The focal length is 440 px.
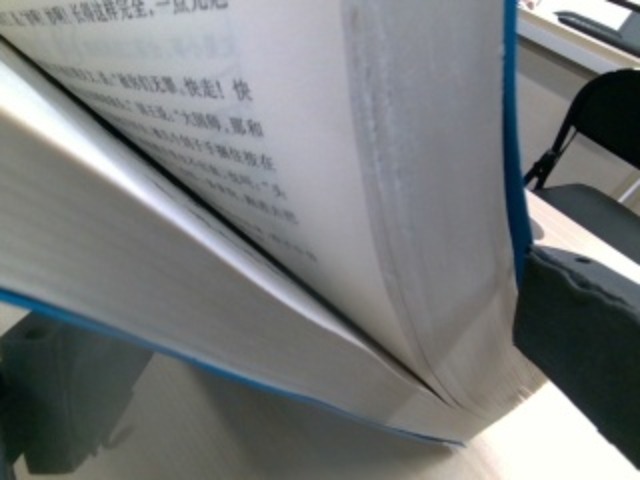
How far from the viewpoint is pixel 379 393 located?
11.1cm

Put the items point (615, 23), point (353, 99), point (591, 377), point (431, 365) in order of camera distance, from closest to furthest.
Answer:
point (353, 99) → point (591, 377) → point (431, 365) → point (615, 23)

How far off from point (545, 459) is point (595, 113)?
1041 mm

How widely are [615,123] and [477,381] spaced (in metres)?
1.101

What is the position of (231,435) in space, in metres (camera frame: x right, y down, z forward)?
(-0.037, 0.081, 0.177)

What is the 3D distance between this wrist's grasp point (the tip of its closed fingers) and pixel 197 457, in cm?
10.8

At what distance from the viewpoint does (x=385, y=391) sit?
0.110 meters

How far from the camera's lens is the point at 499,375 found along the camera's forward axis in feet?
0.457

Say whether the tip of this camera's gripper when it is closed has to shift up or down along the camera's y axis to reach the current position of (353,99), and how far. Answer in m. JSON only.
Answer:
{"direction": "up", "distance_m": 0.024}

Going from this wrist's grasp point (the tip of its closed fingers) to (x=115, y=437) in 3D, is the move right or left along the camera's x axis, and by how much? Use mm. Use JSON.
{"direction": "left", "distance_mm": 81}

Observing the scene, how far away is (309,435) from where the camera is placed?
0.623 feet

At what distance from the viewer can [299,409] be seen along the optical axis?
19.7 cm

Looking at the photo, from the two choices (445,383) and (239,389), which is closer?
(445,383)

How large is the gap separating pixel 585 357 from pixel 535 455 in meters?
0.183

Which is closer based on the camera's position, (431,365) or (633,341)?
(633,341)

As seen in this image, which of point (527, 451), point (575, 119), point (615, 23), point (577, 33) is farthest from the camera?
point (615, 23)

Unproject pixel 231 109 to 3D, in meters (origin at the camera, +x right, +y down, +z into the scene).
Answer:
(-0.014, -0.020, 0.066)

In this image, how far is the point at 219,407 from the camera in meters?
0.185

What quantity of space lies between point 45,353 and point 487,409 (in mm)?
159

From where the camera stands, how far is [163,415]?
0.570ft

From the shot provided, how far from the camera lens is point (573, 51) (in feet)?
4.632

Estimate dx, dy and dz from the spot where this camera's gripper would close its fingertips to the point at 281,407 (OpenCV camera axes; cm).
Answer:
(-2.0, 6.9, 8.2)

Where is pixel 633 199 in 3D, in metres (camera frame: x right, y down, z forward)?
(0.984, -0.130, 1.418)

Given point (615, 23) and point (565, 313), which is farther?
point (615, 23)

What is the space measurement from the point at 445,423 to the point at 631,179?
1.554 meters

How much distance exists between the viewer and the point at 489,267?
9.0 cm

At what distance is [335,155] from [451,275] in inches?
1.48
